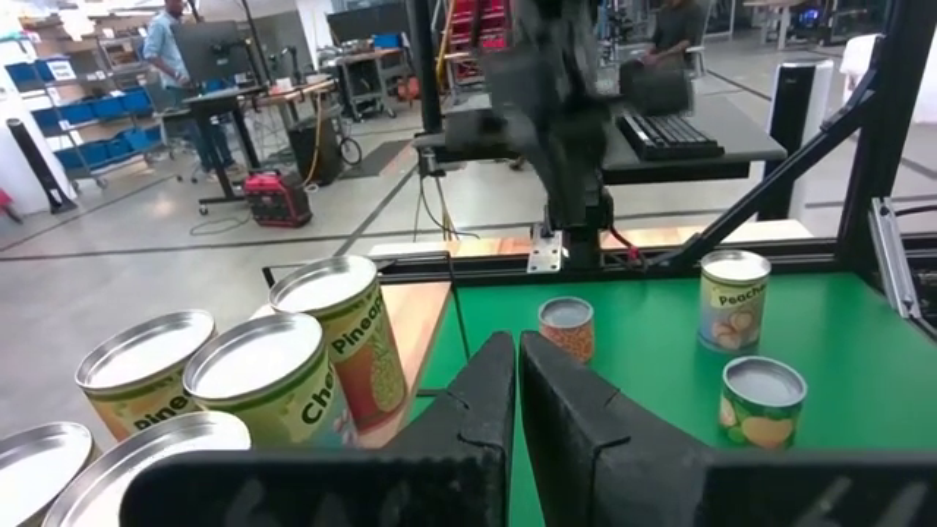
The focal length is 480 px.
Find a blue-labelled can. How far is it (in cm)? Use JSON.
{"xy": [258, 375], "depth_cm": 22.2}
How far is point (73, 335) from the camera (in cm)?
253.4
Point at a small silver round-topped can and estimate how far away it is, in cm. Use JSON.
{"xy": [737, 270], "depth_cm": 50.9}
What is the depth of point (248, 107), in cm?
399.1
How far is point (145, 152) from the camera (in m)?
5.278
